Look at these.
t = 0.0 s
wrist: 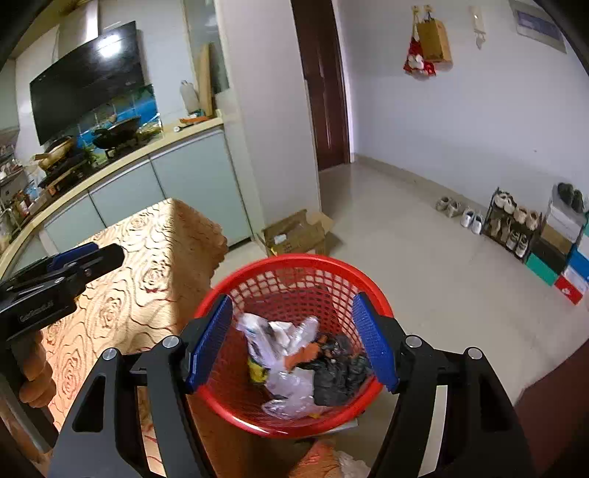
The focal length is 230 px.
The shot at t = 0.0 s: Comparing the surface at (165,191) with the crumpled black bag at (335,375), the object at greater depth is the surface at (165,191).
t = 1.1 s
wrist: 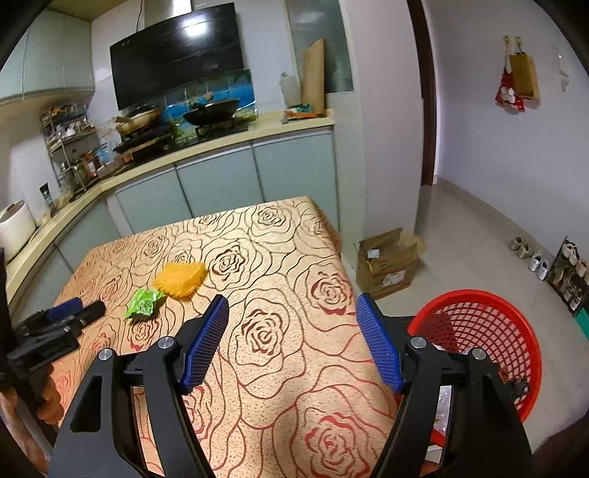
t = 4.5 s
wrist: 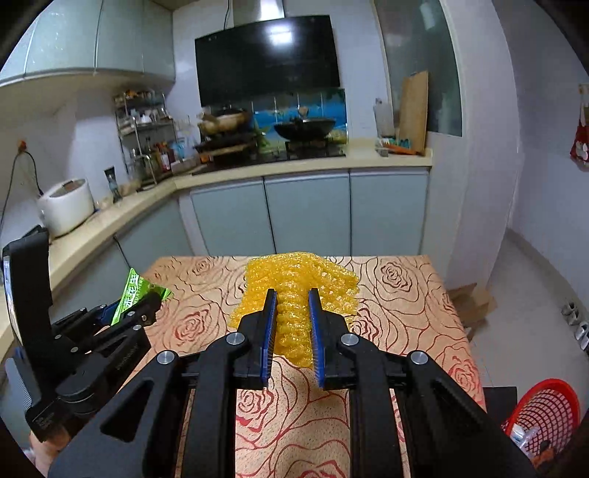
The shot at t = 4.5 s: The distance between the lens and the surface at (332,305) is 14 cm.
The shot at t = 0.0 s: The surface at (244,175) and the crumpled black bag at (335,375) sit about 98 cm from each other.
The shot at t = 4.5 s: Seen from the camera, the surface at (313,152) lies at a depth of 104 cm.
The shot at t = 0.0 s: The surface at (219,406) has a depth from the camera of 14 cm.
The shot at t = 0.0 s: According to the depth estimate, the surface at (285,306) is 31 cm from the camera.
